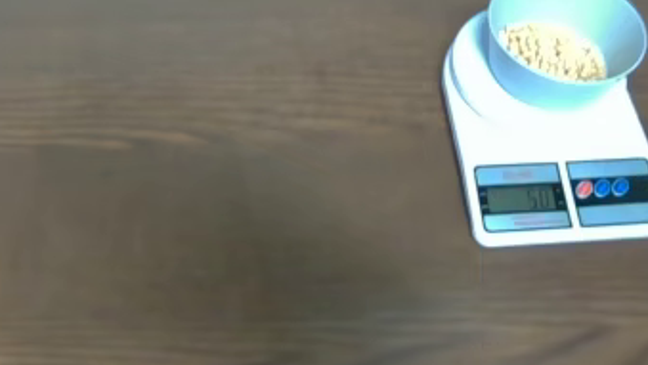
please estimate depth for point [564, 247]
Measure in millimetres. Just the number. 465
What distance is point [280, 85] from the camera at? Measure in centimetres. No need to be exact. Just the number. 55
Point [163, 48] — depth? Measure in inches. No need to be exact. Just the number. 23
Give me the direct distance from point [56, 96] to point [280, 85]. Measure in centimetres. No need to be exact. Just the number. 19
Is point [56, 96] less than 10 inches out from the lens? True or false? False
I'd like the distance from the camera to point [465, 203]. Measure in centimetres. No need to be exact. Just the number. 49
